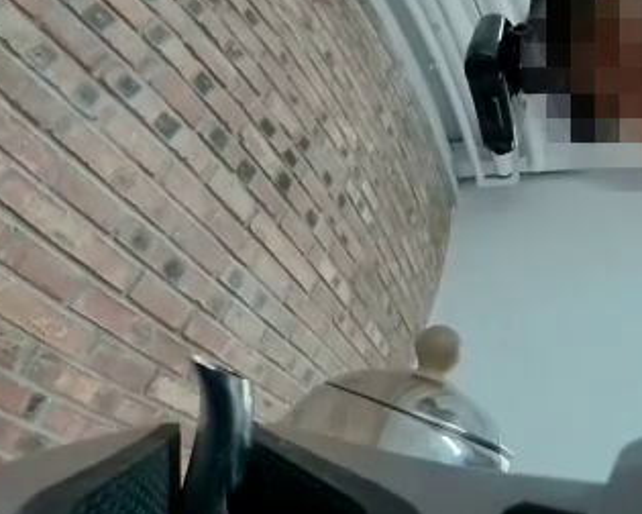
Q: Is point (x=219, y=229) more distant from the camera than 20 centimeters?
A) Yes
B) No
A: A)
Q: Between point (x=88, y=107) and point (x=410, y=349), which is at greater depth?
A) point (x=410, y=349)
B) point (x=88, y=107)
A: A)
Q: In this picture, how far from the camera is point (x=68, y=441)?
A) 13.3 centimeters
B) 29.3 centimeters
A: B)
